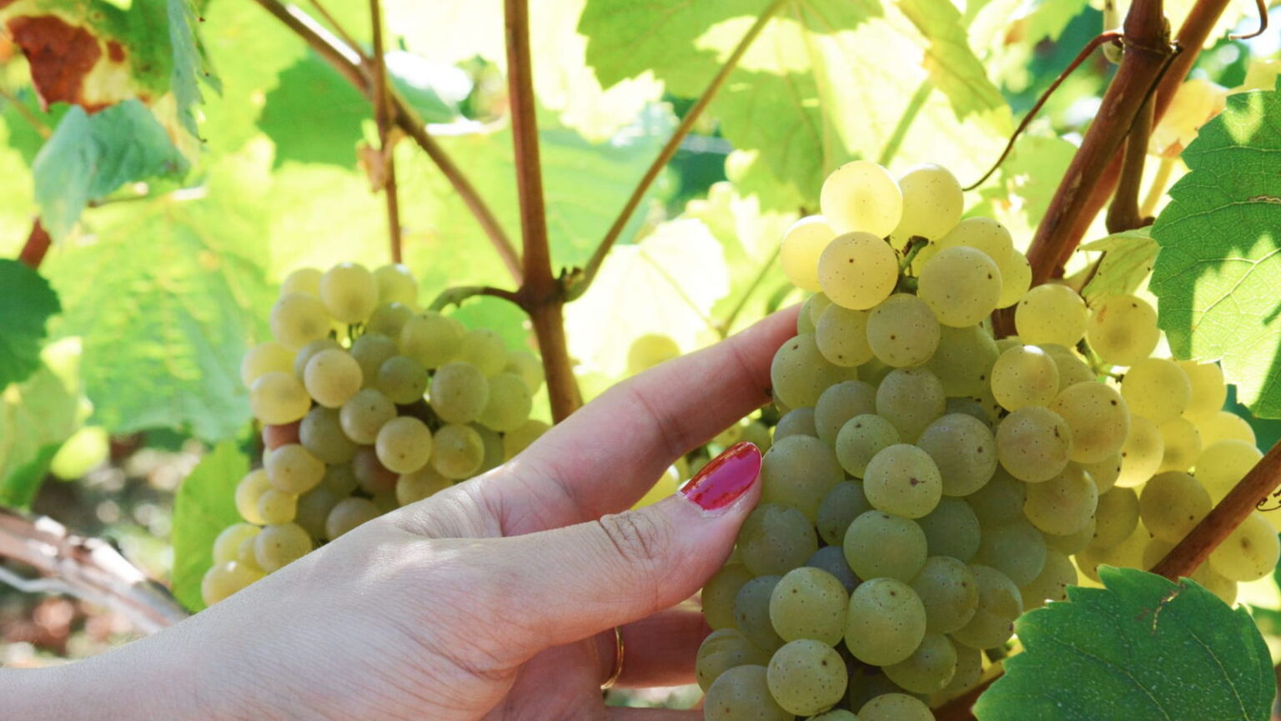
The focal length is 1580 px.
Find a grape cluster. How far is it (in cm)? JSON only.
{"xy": [365, 415], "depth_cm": 37.0}
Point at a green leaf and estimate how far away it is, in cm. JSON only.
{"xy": [203, 518], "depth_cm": 46.4}
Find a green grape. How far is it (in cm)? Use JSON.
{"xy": [803, 372], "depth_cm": 32.1}
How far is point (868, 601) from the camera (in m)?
0.286
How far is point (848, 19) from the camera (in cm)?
41.3
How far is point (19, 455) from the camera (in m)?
0.529
